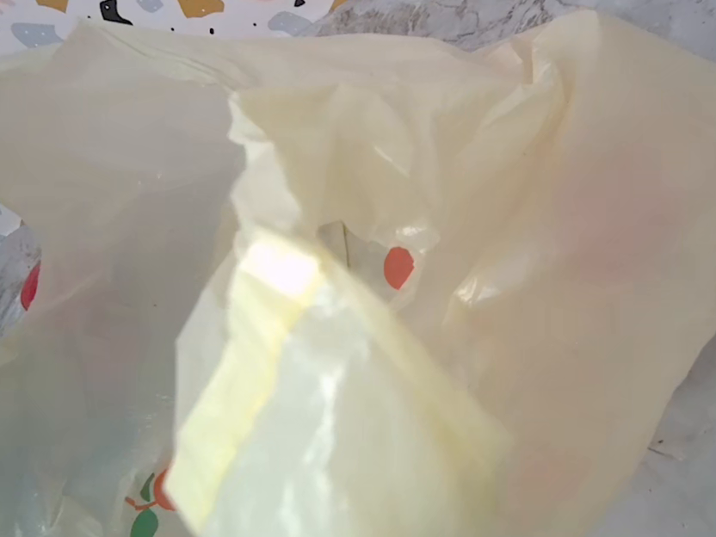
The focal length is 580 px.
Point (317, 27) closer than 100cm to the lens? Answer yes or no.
yes
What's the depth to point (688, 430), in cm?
~25.2cm
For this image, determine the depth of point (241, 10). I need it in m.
~0.639m
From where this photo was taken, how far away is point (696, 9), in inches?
~13.7in
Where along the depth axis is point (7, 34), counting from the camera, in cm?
~64.7cm
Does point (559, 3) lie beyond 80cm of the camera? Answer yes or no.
no
